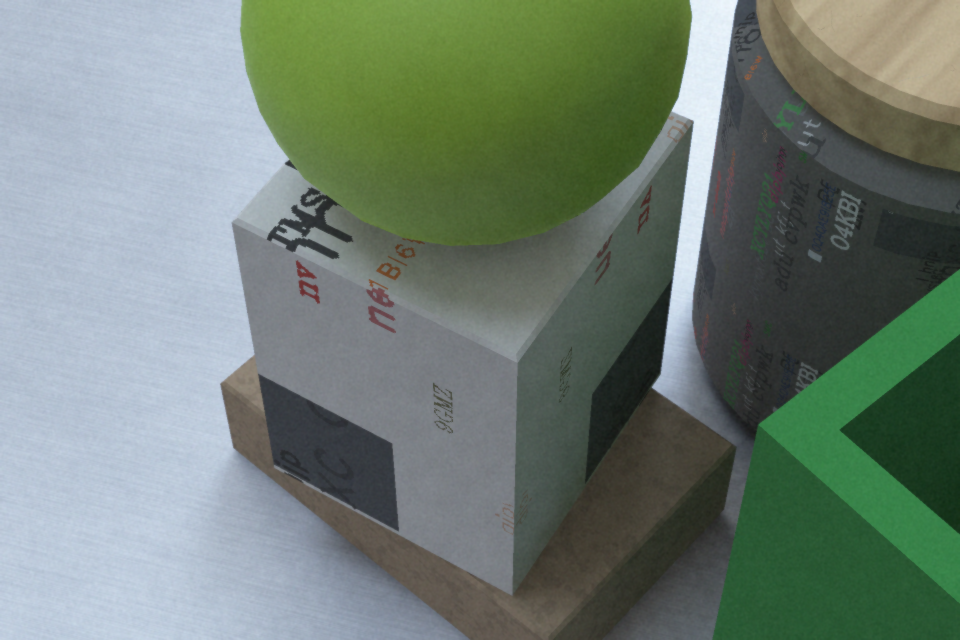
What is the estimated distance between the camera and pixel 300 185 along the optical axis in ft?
1.017

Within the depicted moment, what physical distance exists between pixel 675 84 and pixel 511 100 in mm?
33

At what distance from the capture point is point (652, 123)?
276 millimetres

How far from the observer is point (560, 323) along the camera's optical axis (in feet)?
0.986

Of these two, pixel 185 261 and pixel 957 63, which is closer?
pixel 957 63

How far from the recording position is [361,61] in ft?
0.845

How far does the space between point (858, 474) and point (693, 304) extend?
158 millimetres

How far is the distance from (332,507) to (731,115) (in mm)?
115

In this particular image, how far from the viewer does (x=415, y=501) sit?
344mm

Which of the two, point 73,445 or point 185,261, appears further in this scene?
point 185,261

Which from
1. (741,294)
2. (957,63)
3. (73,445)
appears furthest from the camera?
(73,445)

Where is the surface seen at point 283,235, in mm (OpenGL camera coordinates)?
(-32, 14, -304)

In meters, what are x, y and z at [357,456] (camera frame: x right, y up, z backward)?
(-0.023, -0.025, -0.344)

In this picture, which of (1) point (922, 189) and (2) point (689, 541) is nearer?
(1) point (922, 189)

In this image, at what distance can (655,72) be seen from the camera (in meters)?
0.269

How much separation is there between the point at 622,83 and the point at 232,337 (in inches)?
7.03

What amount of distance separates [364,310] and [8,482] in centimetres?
13.1

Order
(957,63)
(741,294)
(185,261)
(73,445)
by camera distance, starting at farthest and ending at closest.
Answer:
(185,261) > (73,445) > (741,294) > (957,63)

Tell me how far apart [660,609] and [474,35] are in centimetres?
16.4

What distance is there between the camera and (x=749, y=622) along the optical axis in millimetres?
301

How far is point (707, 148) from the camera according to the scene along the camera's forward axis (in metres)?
0.455

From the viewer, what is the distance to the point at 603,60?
260 mm

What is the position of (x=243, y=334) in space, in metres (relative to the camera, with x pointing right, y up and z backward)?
(-0.054, -0.003, -0.421)
